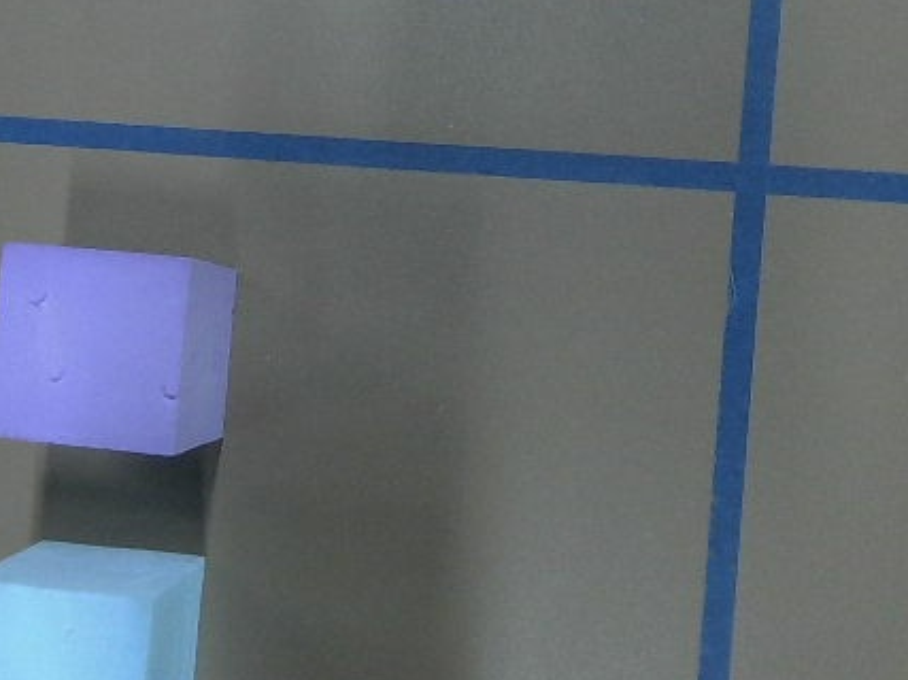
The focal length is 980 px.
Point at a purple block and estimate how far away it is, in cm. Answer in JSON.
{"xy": [109, 355], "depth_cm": 29.9}
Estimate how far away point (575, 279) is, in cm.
33.9
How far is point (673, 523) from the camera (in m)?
0.330
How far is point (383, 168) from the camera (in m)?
0.351
